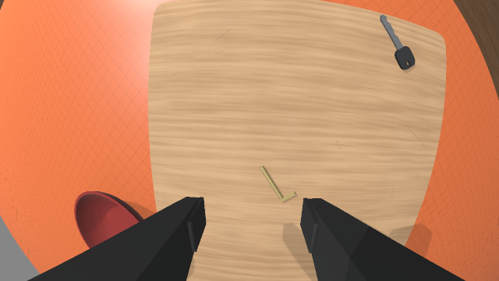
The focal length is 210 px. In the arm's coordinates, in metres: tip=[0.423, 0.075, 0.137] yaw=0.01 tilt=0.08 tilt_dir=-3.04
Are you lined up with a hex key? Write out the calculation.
Hex key: at (274, 186)
Where the gripper would land: (260, 168)
Gap right in the picture: about 0.013 m
Gap up in the picture: about -0.014 m
Picture right, in the arm's axes = (cos(yaw), sin(yaw)) = (cos(0.01), sin(0.01)) = (1.000, 0.010)
Picture up, in the arm's axes = (-sin(yaw), cos(yaw)) = (-0.010, 1.000)
Move = gap right * picture right + gap up * picture up = 0.013 * (1.000, 0.010) + (-0.014) * (-0.010, 1.000) = (0.013, -0.014) m
New position = tip + move = (0.423, 0.075) + (0.013, -0.014) = (0.436, 0.061) m
Length of the move = sqrt(0.013^2 + (-0.014)^2) = 0.019 m
Lined up (within 0.02 m)? 0.019 < 0.02, so yes
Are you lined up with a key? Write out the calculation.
Key: at (401, 51)
Where the gripper would land: (260, 168)
Gap right in the picture: about 0.119 m
Gap up in the picture: about 0.104 m
Picture right, in the arm's axes = (cos(yaw), sin(yaw)) = (cos(0.01), sin(0.01)) = (1.000, 0.010)
Picture up, in the arm's axes = (-sin(yaw), cos(yaw)) = (-0.010, 1.000)
Move = gap right * picture right + gap up * picture up = 0.119 * (1.000, 0.010) + 0.104 * (-0.010, 1.000) = (0.118, 0.105) m
New position = tip + move = (0.423, 0.075) + (0.118, 0.105) = (0.541, 0.180) m
Length of the move = sqrt(0.118^2 + 0.105^2) = 0.158 m
Lined up (within 0.02 m)? 0.158 >= 0.02, so no
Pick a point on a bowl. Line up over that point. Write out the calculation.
Bowl: at (102, 216)
Where the gripper would land: (260, 168)
Gap right in the picture: about -0.185 m
Gap up in the picture: about -0.074 m
Picture right, in the arm's axes = (cos(yaw), sin(yaw)) = (cos(0.01), sin(0.01)) = (1.000, 0.010)
Picture up, in the arm's axes = (-sin(yaw), cos(yaw)) = (-0.010, 1.000)
Move = gap right * picture right + gap up * picture up = -0.185 * (1.000, 0.010) + (-0.074) * (-0.010, 1.000) = (-0.184, -0.076) m
New position = tip + move = (0.423, 0.075) + (-0.184, -0.076) = (0.239, -0.001) m
Length of the move = sqrt((-0.184)^2 + (-0.076)^2) = 0.199 m
Lined up already (within 0.02 m)? 0.199 >= 0.02, so no
